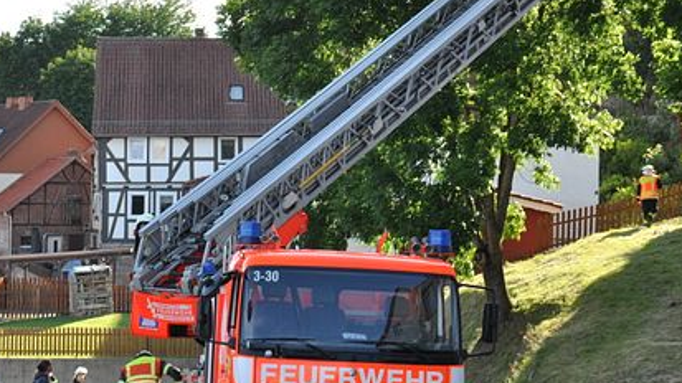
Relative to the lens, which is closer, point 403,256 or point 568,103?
point 403,256

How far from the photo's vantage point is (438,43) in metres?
19.6

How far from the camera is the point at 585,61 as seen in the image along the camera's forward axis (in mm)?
25686

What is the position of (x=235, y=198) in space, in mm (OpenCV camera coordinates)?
(-1239, 88, 18337)

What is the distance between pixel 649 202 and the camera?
33.5 m

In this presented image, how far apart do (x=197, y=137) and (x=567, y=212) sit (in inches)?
980

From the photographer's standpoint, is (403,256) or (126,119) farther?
(126,119)

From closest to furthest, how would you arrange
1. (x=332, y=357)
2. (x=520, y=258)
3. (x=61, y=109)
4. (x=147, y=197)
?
1. (x=332, y=357)
2. (x=520, y=258)
3. (x=147, y=197)
4. (x=61, y=109)

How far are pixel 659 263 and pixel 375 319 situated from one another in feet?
50.4

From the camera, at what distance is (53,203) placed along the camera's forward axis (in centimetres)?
7070

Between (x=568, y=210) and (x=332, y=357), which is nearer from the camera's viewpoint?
(x=332, y=357)

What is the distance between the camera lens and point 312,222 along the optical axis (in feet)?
98.3

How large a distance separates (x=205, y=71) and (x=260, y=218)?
44734 millimetres

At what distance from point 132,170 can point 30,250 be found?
1272 cm

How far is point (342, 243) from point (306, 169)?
11.7 m

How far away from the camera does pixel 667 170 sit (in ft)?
132

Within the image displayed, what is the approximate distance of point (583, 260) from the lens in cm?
3116

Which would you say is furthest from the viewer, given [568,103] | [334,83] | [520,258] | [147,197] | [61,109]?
[61,109]

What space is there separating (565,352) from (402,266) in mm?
11032

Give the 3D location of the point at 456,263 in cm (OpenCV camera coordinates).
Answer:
(190, 118, 2604)

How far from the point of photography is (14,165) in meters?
75.7

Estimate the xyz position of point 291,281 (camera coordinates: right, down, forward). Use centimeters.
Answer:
(-40, 72, 1254)

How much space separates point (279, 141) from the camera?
19260 millimetres
